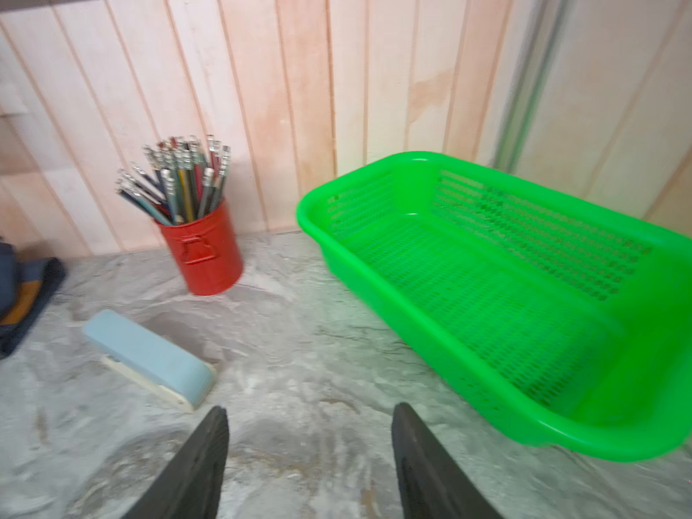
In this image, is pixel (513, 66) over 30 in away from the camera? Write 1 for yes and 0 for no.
0
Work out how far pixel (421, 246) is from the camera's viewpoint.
18.7 in
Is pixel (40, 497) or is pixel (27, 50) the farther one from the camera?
Pixel (27, 50)
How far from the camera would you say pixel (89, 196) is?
17.8 in
